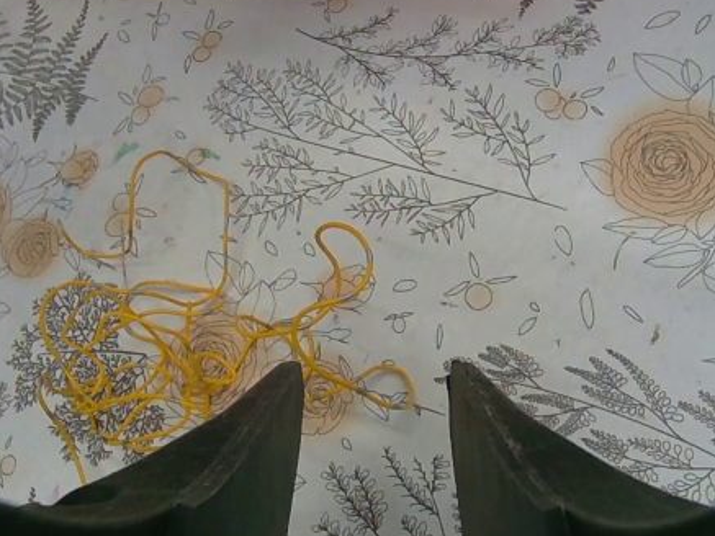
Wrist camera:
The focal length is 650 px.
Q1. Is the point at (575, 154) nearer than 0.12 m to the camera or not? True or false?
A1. false

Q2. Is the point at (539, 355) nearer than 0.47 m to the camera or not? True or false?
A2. true

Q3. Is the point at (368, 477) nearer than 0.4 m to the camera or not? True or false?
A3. true

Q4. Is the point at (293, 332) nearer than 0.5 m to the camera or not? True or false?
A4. true

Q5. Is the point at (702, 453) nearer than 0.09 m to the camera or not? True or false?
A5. false

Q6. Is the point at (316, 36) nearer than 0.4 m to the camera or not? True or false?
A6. true

